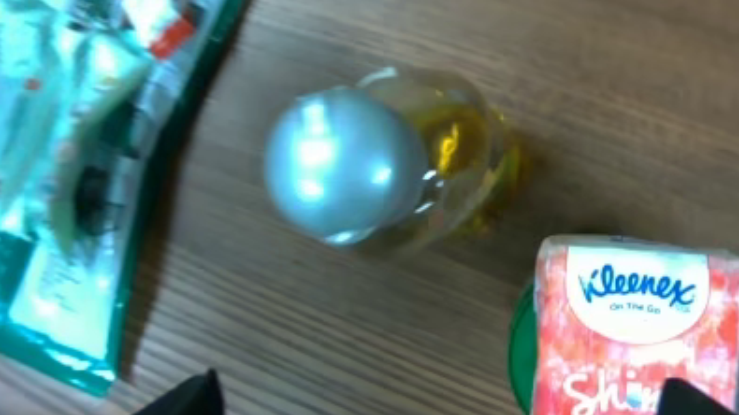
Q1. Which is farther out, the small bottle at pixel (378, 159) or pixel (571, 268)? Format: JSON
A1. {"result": "pixel (571, 268)"}

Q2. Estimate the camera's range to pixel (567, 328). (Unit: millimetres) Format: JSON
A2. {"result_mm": 162}

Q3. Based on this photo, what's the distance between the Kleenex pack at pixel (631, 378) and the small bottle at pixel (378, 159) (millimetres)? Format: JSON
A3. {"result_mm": 95}

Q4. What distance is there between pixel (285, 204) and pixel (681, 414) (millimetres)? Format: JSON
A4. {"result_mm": 83}

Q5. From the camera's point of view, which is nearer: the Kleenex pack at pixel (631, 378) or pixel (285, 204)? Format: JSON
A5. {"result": "pixel (285, 204)"}

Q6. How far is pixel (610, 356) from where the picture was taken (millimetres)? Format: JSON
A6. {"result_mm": 159}

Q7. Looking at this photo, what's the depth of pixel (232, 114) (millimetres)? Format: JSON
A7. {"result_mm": 316}

